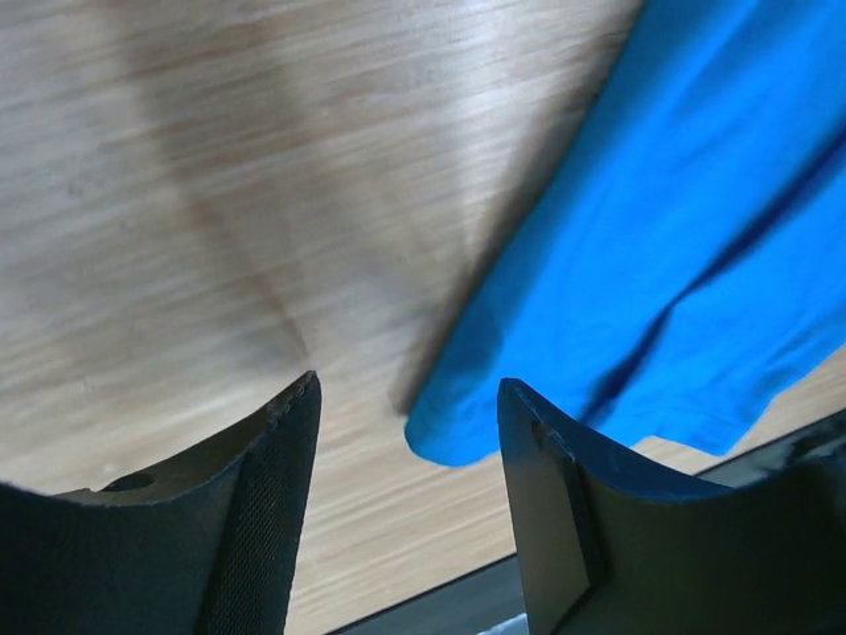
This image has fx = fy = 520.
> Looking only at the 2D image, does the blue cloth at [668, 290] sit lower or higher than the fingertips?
Higher.
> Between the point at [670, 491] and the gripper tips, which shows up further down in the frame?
The point at [670, 491].
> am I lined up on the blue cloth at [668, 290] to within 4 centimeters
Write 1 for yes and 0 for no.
0
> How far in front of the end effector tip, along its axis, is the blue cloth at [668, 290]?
4.3 centimeters.
